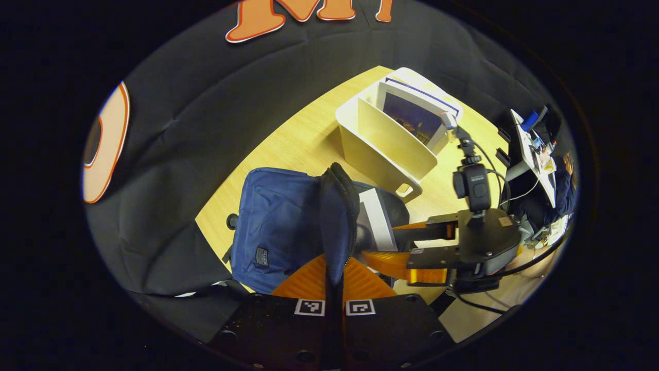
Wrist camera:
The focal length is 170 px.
Q: Need the farther of the surface at (384, 300) and the surface at (246, 188) from the camera.
A: The surface at (246, 188) is further away.
Q: Which is at a greater distance from the camera, the surface at (240, 147) or the surface at (291, 175)?
A: The surface at (240, 147) sits farther back.
Q: In this photo, does the surface at (417, 181) lie less than 18 centimetres from the point the shot was taken from?
A: no
Q: Next, the distance between the surface at (417, 181) and the surface at (246, 188).
A: That's roughly 44.6 centimetres.
Q: I want the one farther from the camera, the surface at (278, 71) or the surface at (285, 95).
A: The surface at (285, 95), it's more distant.
